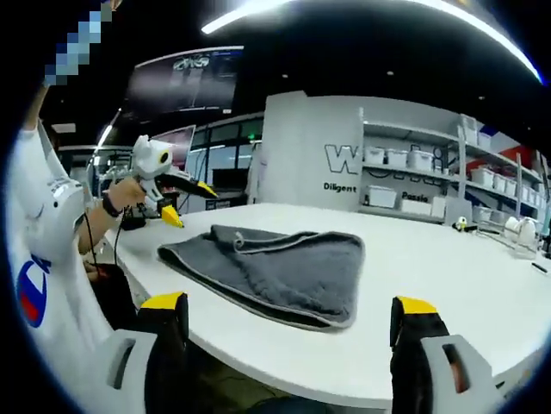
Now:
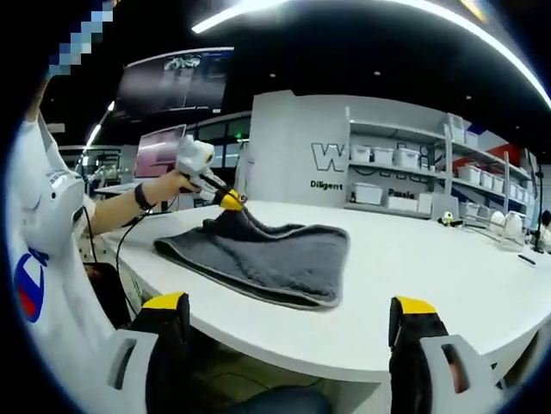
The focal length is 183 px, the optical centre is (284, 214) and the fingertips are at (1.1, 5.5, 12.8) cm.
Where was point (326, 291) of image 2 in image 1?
[339, 310]
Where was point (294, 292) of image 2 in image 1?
[305, 312]
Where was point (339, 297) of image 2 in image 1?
[353, 315]
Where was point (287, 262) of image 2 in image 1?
[297, 275]
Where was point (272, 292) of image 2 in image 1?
[281, 311]
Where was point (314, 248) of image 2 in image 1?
[328, 258]
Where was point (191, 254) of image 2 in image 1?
[197, 263]
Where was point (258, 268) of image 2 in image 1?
[267, 282]
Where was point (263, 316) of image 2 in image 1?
[270, 336]
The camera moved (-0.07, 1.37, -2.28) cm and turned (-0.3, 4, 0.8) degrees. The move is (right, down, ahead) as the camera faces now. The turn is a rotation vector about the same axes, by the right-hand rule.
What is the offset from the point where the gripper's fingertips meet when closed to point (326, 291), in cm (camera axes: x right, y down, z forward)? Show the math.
Match in image 1: (339, 310)
Lens distortion: too large to triangulate
Depth ≈ 22.1 cm
Right of the camera ≈ 5.4 cm
Down from the camera ≈ 10.1 cm
From the fingertips = (right, down, depth) - fingertips = (5.4, 10.1, 22.1) - (1.1, 5.5, 12.8) = (4.3, 4.6, 9.3) cm
Between the fingers? no
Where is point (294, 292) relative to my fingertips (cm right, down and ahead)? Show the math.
Match in image 1: (305, 312)
Lens distortion: too large to triangulate
Depth ≈ 21.1 cm
Right of the camera ≈ 1.2 cm
Down from the camera ≈ 9.7 cm
From the fingertips = (right, down, depth) - fingertips = (1.2, 9.7, 21.1) - (1.1, 5.5, 12.8) = (0.1, 4.2, 8.3) cm
Between the fingers? no
